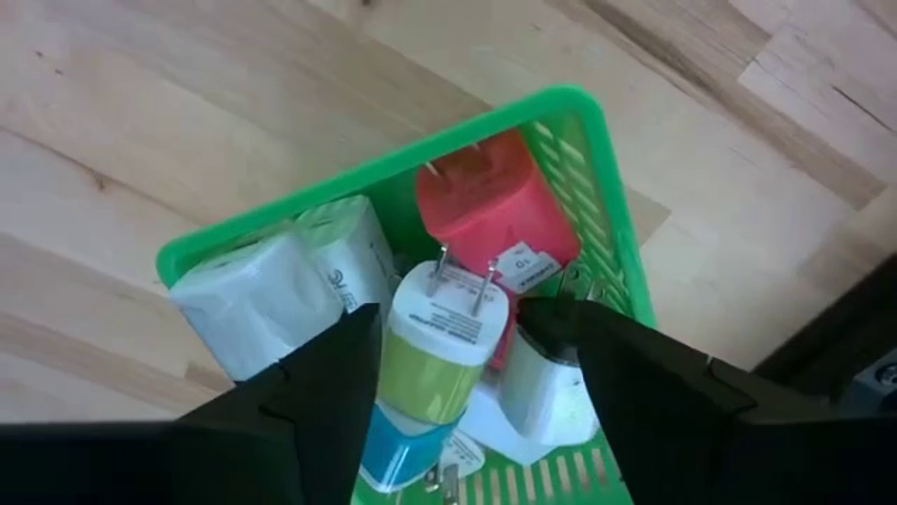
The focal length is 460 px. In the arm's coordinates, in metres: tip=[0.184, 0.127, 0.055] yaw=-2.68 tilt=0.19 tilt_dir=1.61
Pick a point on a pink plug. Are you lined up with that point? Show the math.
Pink plug: at (482, 204)
Where the gripper would land: (489, 285)
Error right in the picture ~ -0.003 m
Error up in the picture ~ 0.021 m
Picture right, in the arm's axes = (cos(yaw), sin(yaw)) = (cos(-2.68), sin(-2.68)) = (-0.895, -0.445)
Picture up, in the arm's axes = (-sin(yaw), cos(yaw)) = (0.445, -0.895)
Move = error right * picture right + error up * picture up = -0.003 * (-0.895, -0.445) + 0.021 * (0.445, -0.895) = (0.012, -0.017) m
Goal = tip + move = (0.184, 0.127) + (0.012, -0.017) = (0.196, 0.110) m
Length of the move = sqrt(0.012**2 + (-0.017)**2) = 0.021 m
Lined up (within 0.02 m)? 0.021 >= 0.02, so no
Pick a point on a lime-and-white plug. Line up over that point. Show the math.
Lime-and-white plug: at (447, 349)
Where the gripper would land: (489, 285)
Error right in the picture ~ -0.009 m
Error up in the picture ~ -0.010 m
Picture right, in the arm's axes = (cos(yaw), sin(yaw)) = (cos(-2.68), sin(-2.68)) = (-0.895, -0.445)
Picture up, in the arm's axes = (-sin(yaw), cos(yaw)) = (0.445, -0.895)
Move = error right * picture right + error up * picture up = -0.009 * (-0.895, -0.445) + (-0.010) * (0.445, -0.895) = (0.004, 0.013) m
Goal = tip + move = (0.184, 0.127) + (0.004, 0.013) = (0.188, 0.140) m
Length of the move = sqrt(0.004**2 + 0.013**2) = 0.014 m
Already lined up (within 0.02 m)? 0.014 < 0.02, so yes
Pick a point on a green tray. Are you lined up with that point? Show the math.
Green tray: at (603, 155)
Where the gripper would land: (489, 285)
Error right in the picture ~ 0.022 m
Error up in the picture ~ 0.040 m
Picture right, in the arm's axes = (cos(yaw), sin(yaw)) = (cos(-2.68), sin(-2.68)) = (-0.895, -0.445)
Picture up, in the arm's axes = (-sin(yaw), cos(yaw)) = (0.445, -0.895)
Move = error right * picture right + error up * picture up = 0.022 * (-0.895, -0.445) + 0.040 * (0.445, -0.895) = (-0.002, -0.046) m
Goal = tip + move = (0.184, 0.127) + (-0.002, -0.046) = (0.182, 0.081) m
Length of the move = sqrt((-0.002)**2 + (-0.046)**2) = 0.046 m
Lined up (within 0.02 m)? 0.046 >= 0.02, so no
